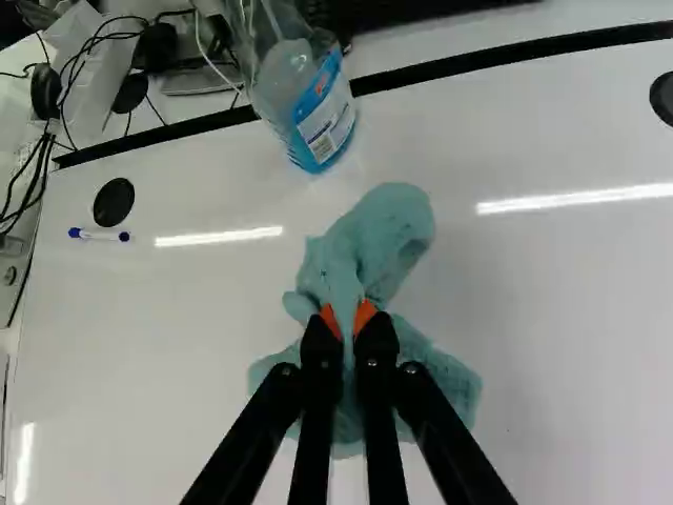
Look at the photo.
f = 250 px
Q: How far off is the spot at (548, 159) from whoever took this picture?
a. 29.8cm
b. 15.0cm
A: a
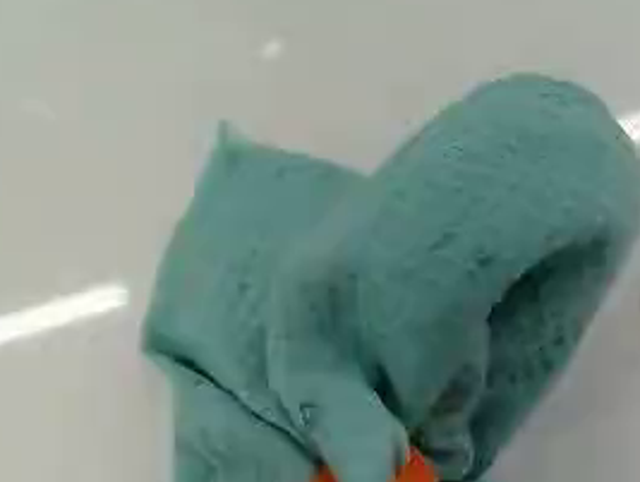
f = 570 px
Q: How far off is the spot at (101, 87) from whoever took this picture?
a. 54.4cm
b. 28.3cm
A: b
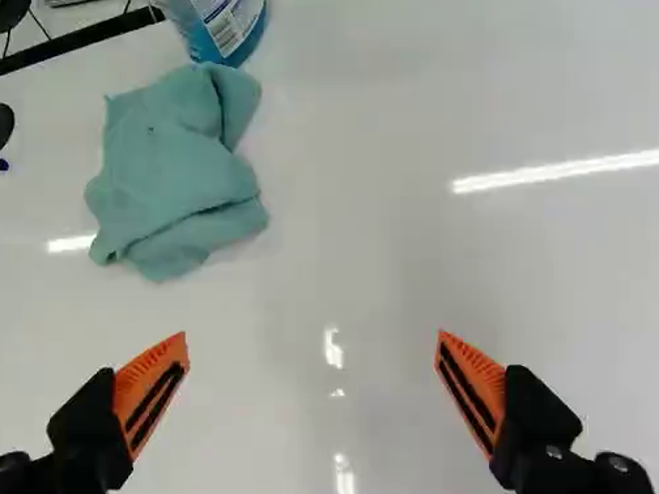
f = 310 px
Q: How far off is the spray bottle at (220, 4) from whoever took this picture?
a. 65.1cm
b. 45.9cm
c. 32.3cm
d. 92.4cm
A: c
